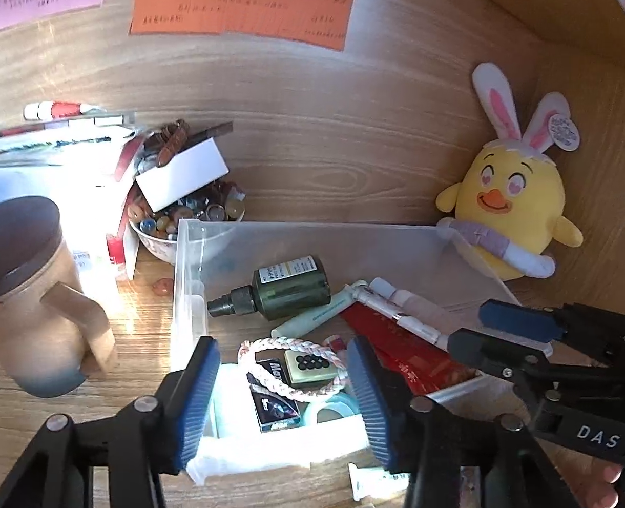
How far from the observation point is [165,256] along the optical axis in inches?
9.67

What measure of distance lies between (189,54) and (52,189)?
0.178 meters

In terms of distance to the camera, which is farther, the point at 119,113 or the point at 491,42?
the point at 491,42

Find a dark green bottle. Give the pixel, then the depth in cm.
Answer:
[290,286], 22.8 cm

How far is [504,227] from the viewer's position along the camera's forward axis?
0.315m

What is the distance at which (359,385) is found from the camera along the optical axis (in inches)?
3.93

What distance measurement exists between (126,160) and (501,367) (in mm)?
272

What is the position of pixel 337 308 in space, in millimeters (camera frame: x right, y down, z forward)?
(22, 46, 261)

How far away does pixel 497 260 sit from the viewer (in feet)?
1.059

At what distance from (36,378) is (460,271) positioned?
358mm

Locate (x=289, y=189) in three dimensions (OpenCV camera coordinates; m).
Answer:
(-0.026, -0.074, 0.355)

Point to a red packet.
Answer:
[413, 358]

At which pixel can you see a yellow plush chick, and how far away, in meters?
(507, 209), 0.313 meters

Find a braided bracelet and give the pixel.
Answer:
(279,341)

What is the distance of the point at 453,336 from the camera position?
153 mm

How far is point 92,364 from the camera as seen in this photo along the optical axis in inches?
5.98

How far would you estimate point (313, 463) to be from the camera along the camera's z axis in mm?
167

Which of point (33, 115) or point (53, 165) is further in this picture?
point (33, 115)

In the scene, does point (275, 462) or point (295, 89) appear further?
point (295, 89)

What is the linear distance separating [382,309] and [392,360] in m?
0.044

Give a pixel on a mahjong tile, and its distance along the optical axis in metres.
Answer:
(311, 366), 0.203 metres

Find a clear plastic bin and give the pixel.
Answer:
[311, 227]

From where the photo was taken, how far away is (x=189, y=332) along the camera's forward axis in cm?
14.4
